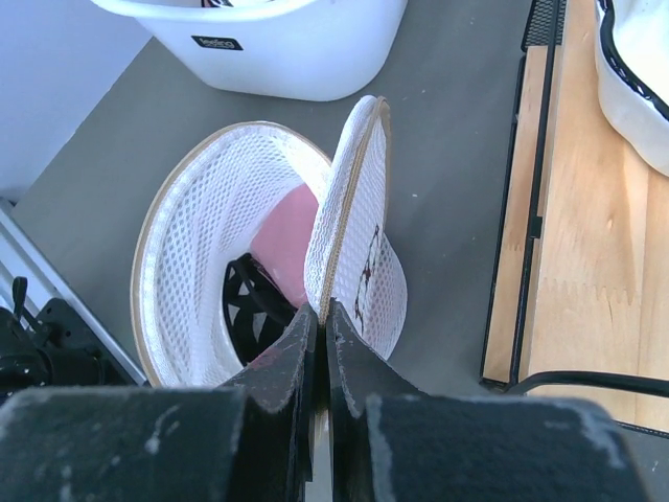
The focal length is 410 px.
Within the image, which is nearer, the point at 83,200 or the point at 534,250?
the point at 534,250

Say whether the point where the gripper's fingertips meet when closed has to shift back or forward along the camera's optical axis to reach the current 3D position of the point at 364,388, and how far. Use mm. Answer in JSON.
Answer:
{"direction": "back", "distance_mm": 73}

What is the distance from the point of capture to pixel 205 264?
10.43 inches

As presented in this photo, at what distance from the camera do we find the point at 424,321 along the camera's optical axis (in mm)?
334

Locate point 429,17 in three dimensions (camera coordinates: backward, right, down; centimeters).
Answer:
(-40.7, 9.5, -23.8)

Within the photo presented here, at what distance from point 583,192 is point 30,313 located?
1.699ft

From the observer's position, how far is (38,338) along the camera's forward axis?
1.376 feet

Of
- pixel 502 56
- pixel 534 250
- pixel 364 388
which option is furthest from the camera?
pixel 502 56

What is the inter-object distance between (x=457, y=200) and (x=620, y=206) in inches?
7.55

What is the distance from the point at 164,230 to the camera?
233mm

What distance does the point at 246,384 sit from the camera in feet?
0.26

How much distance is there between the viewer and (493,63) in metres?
0.38

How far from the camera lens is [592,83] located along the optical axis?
0.586ft

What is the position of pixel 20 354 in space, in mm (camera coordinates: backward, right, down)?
(-298, -231, 73)

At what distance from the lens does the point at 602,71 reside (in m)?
0.15

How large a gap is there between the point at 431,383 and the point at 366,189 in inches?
8.52

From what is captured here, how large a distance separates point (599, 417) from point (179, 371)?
234 mm

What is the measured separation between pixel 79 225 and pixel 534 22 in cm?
50.0

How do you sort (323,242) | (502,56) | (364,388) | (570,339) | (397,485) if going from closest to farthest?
1. (397,485)
2. (364,388)
3. (323,242)
4. (570,339)
5. (502,56)

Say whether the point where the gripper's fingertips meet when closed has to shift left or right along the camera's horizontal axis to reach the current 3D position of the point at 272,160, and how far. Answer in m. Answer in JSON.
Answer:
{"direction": "left", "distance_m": 0.037}

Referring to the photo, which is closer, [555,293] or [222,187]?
[555,293]

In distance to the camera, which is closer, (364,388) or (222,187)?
(364,388)

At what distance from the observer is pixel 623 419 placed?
0.470 feet

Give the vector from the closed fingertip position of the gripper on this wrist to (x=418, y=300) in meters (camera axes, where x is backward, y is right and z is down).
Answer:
(-0.190, 0.073, 0.018)

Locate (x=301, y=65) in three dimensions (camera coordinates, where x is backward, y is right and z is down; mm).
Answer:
(-346, -28, -160)

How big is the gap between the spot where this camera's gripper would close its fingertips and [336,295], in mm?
14

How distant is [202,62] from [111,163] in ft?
0.58
